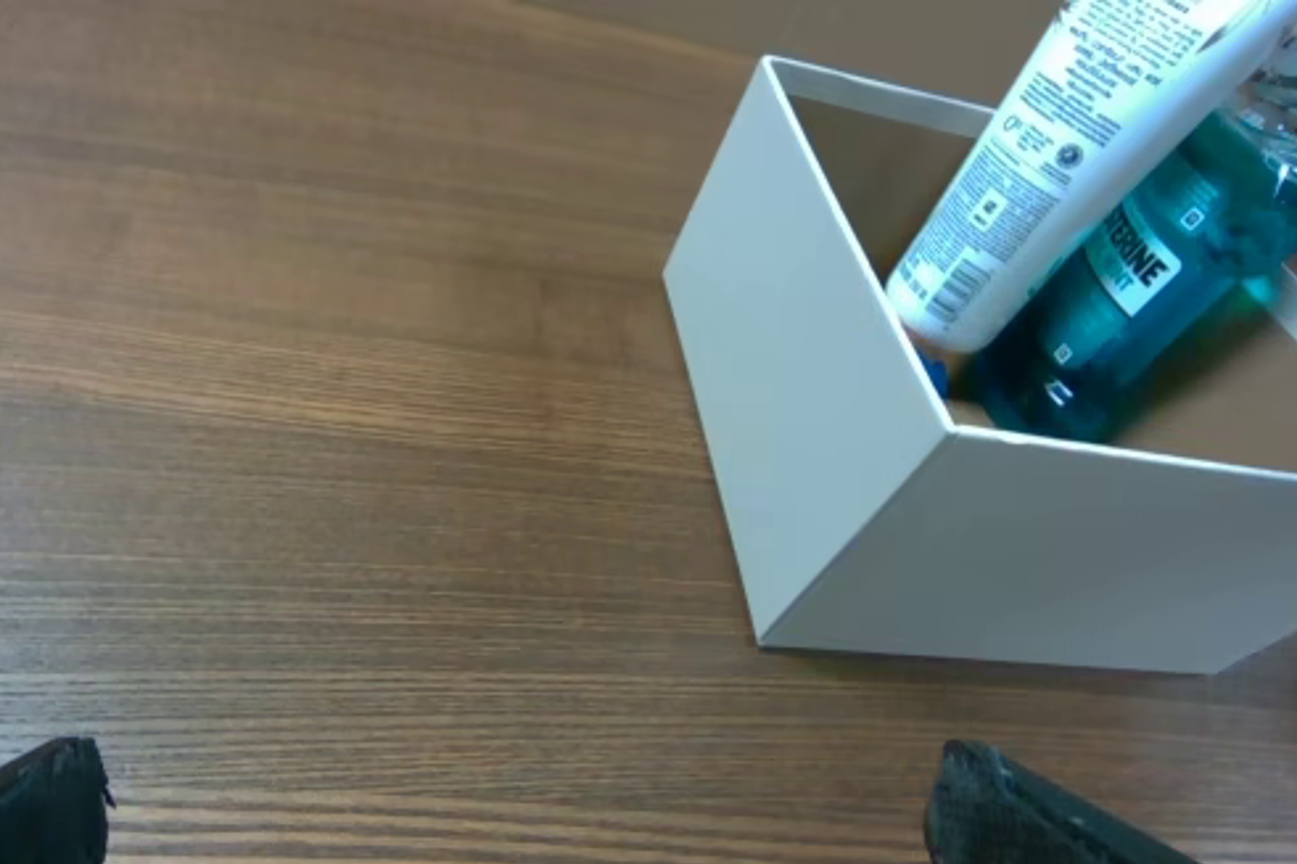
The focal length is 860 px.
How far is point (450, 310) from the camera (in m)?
0.338
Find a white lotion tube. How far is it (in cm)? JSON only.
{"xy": [1139, 62], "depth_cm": 27.1}
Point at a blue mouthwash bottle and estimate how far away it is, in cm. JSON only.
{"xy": [1234, 202], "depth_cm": 27.7}
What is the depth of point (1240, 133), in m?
0.275
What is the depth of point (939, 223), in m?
0.338
